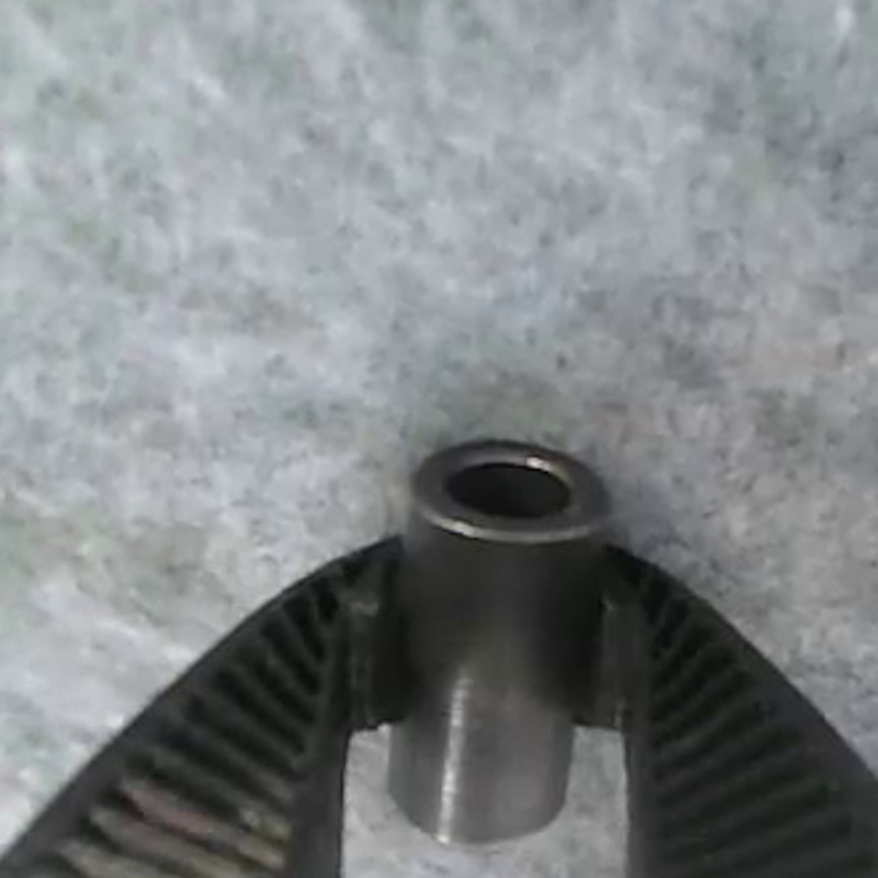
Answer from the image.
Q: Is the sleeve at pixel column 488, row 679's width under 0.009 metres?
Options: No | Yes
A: No
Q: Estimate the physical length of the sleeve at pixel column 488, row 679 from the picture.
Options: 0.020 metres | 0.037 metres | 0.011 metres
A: 0.037 metres
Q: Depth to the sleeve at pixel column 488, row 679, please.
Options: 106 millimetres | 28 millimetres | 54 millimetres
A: 106 millimetres
